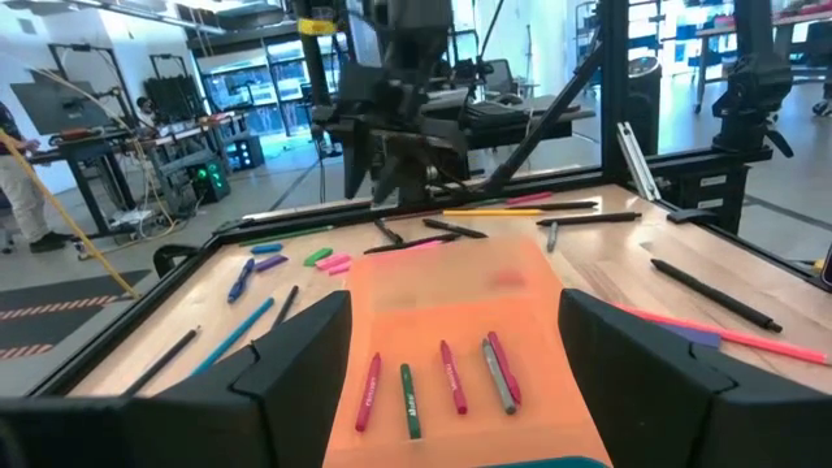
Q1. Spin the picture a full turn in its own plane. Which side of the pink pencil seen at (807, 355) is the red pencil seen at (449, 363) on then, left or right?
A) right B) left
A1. B

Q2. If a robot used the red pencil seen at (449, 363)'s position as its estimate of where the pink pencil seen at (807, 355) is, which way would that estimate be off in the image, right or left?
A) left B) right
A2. A

